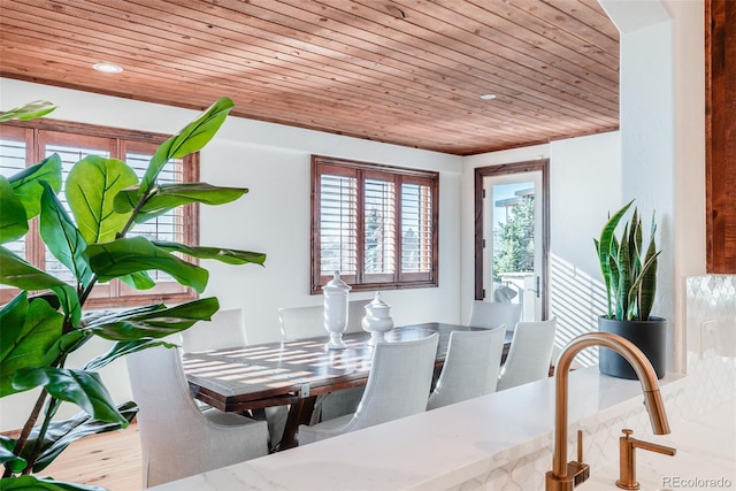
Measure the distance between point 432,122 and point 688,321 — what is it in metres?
3.55

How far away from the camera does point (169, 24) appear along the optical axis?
279 cm

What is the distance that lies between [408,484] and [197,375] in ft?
6.60

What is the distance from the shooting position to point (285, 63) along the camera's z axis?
3.39 metres

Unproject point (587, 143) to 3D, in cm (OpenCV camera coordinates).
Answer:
(213, -99, 546)

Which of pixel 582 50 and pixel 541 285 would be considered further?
pixel 541 285

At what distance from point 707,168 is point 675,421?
829mm

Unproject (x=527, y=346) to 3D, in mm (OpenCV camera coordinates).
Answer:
(927, 589, 3273)

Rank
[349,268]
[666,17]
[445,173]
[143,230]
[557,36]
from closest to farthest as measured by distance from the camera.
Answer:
[666,17] < [557,36] < [143,230] < [349,268] < [445,173]

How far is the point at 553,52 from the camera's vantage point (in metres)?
3.20

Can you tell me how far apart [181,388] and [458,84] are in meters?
2.64

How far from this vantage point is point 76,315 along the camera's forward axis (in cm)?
54

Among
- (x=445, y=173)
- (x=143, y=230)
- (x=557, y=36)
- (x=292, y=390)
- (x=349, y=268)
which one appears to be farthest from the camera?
(x=445, y=173)

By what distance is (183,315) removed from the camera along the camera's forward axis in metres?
0.57

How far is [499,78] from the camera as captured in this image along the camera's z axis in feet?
12.1

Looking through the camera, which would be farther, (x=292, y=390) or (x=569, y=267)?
(x=569, y=267)

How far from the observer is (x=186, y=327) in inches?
22.2

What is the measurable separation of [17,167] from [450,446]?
3760mm

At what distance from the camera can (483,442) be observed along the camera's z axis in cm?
104

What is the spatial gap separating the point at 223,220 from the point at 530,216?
326 centimetres

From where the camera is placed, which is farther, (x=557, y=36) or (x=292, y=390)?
(x=557, y=36)

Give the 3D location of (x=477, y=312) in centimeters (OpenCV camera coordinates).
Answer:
(87, 53, 445)

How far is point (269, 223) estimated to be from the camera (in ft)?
16.4
